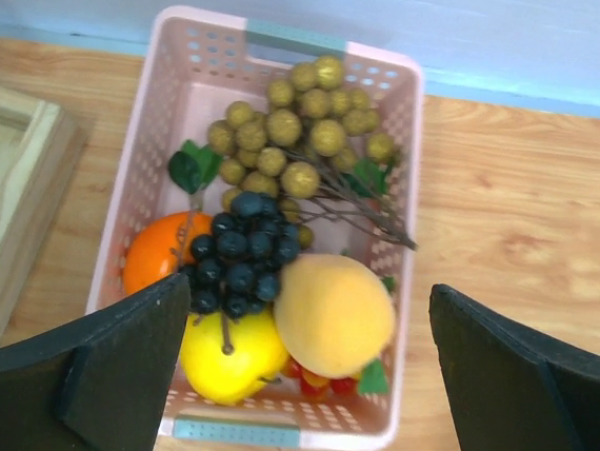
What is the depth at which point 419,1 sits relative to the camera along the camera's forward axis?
336mm

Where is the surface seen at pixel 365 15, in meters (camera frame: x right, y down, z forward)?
(0.057, -0.180, 0.355)

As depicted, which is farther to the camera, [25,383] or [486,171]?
[486,171]

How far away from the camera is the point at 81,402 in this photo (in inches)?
3.19

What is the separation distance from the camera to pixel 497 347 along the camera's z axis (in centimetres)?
9.3

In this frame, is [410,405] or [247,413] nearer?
[247,413]

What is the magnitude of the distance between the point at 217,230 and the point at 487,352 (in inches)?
7.79

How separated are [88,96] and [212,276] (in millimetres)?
237

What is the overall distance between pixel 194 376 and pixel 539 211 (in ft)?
1.204

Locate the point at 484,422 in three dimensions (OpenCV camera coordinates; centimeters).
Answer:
(4.6, 4.9, 9.9)

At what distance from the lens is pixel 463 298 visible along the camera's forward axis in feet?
0.400

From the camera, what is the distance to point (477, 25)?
359 mm

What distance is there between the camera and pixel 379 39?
384mm

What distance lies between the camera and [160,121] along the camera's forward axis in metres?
0.338

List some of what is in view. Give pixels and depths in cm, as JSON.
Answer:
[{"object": "fake food", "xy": [282, 222], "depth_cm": 28.8}, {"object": "pink basket", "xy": [410, 181], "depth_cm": 31.3}]

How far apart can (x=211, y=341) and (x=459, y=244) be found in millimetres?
254

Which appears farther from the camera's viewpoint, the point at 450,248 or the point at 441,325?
the point at 450,248

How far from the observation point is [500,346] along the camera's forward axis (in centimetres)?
9.2
